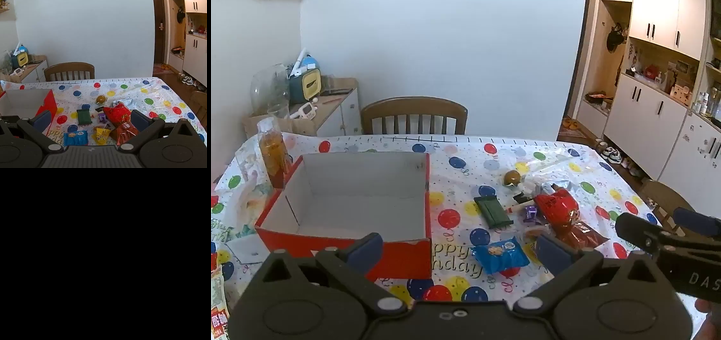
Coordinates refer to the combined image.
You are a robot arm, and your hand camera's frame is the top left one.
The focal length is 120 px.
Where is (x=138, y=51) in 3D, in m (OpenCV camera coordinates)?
(0.412, -0.368, 1.348)

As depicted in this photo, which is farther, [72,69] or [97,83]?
[72,69]

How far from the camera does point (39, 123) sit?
90 mm

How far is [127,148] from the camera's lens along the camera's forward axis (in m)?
0.056

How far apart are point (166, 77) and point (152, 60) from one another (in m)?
1.283

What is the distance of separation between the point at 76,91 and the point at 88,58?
771 millimetres

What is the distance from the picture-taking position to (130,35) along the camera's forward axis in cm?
125.7

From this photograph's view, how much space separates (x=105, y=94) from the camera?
2.049ft

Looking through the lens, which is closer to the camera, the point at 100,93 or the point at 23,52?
the point at 100,93

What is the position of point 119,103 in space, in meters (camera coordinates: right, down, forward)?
(0.061, 0.073, 0.451)

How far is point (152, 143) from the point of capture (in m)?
0.057

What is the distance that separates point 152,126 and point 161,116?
44.2 cm

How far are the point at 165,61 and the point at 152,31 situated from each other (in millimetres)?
1981

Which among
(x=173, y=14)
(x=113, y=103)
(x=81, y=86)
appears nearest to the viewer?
(x=113, y=103)

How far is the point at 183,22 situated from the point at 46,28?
298.2 cm

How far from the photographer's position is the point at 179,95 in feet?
5.984

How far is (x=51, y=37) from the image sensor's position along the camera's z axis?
1209 millimetres

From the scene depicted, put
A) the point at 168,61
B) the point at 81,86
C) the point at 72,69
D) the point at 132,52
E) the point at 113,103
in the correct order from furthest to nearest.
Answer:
the point at 168,61 > the point at 132,52 > the point at 72,69 > the point at 81,86 > the point at 113,103

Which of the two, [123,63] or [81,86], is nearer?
[81,86]

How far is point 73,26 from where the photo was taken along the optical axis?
1.180m

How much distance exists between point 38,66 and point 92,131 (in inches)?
37.98

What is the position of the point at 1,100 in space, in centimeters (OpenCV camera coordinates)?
(-48.0, 8.4, 43.1)

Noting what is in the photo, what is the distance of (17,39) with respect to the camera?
1.141 m
